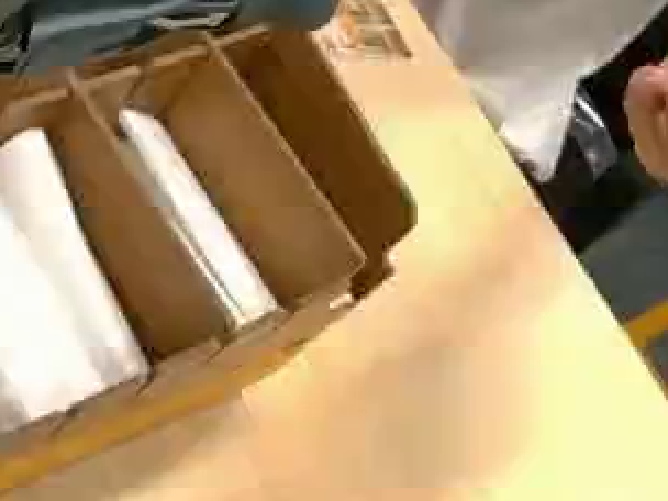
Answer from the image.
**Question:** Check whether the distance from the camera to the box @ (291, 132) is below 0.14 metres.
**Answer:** no

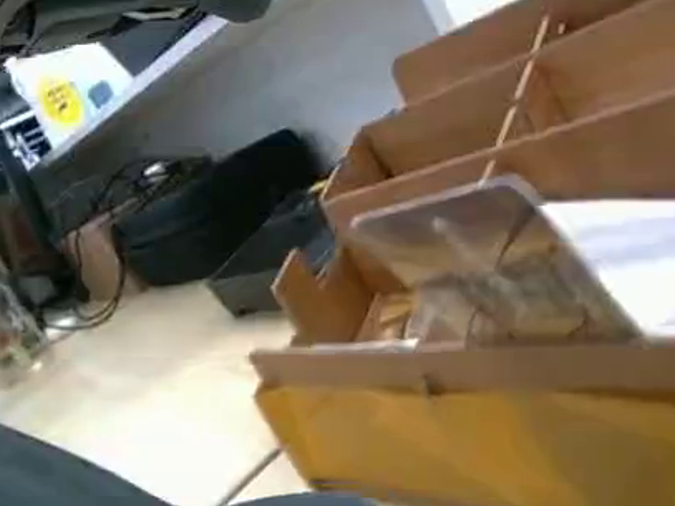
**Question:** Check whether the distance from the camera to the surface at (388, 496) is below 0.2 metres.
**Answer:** no

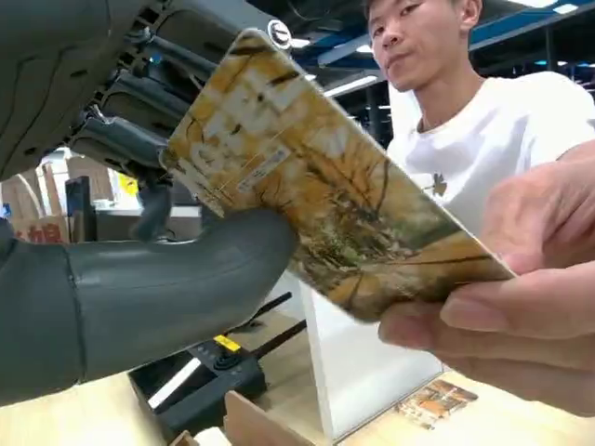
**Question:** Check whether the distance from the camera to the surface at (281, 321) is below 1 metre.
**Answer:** yes

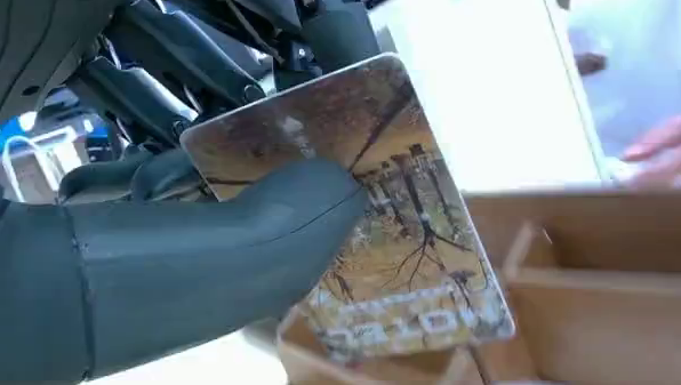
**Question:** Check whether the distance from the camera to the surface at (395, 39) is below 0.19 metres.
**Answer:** no

